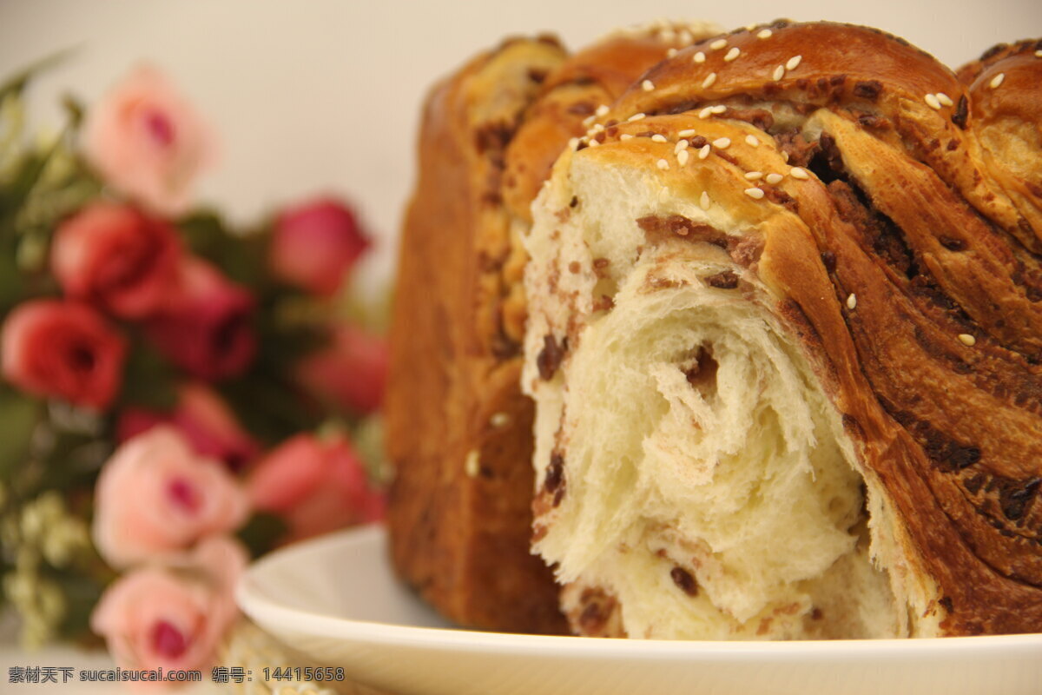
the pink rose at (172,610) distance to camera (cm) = 39.3
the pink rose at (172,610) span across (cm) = 4.0
